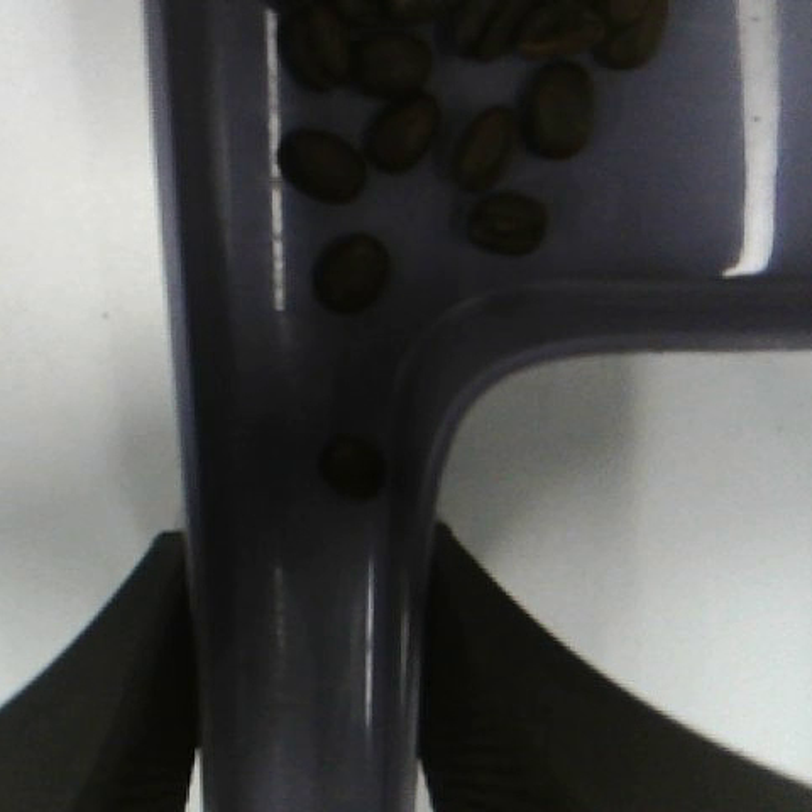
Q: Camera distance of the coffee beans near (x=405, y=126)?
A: 11.6 centimeters.
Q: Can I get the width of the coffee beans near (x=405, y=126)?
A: 1.2 centimeters.
